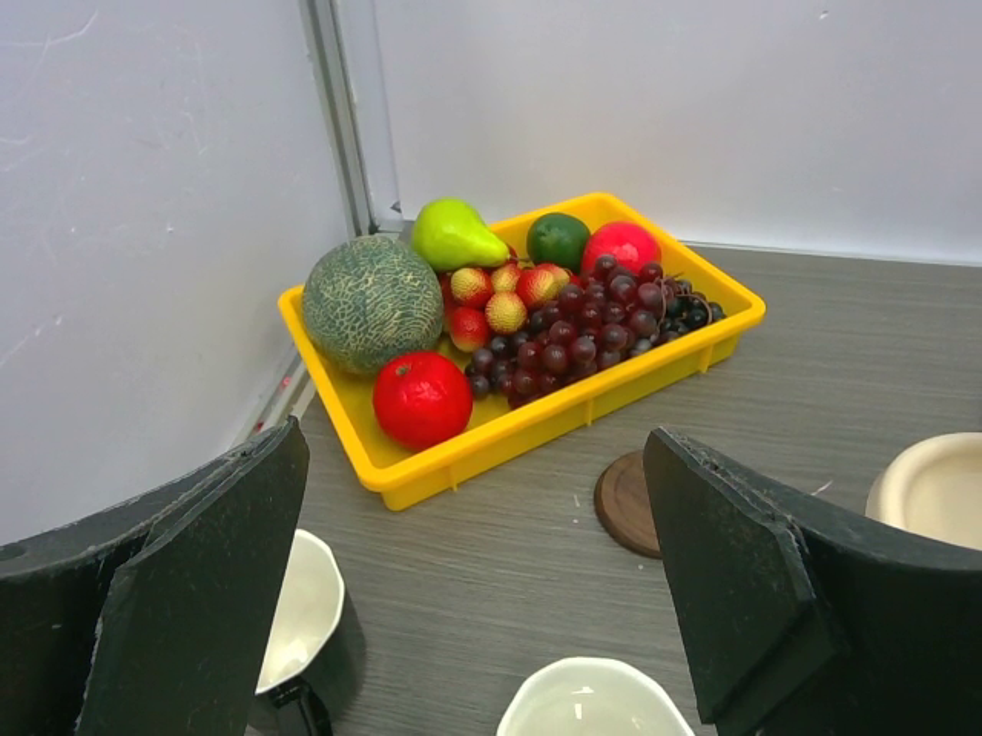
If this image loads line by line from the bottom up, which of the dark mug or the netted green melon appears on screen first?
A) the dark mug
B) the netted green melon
A
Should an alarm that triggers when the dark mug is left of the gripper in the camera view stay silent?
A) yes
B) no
B
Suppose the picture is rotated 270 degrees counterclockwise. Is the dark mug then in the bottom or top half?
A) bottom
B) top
B
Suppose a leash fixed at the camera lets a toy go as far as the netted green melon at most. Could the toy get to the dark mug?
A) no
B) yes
B
